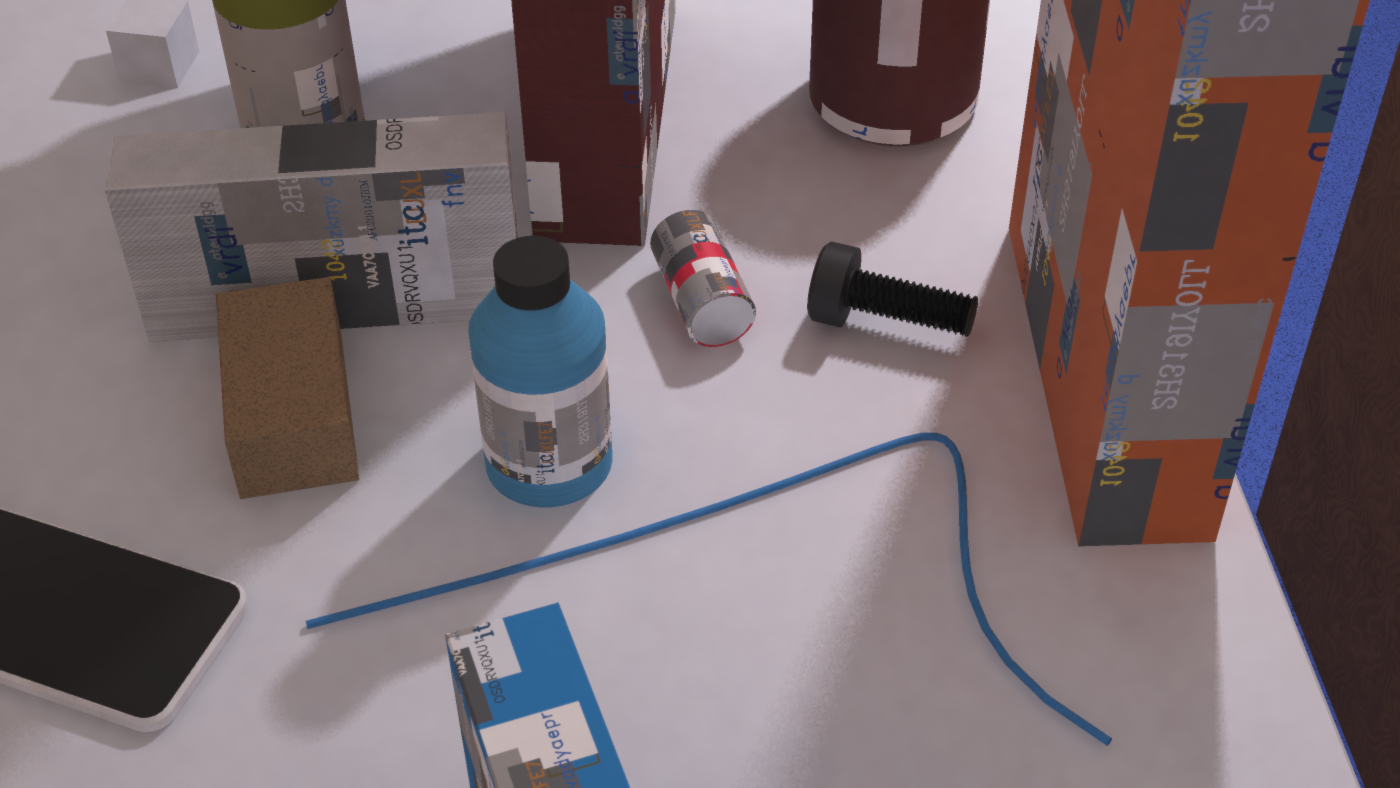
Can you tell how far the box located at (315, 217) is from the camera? 87.0 cm
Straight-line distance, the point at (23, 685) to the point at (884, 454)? 36.9 cm
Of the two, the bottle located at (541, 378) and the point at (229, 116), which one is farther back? The point at (229, 116)
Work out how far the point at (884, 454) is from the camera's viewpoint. 86.3 cm
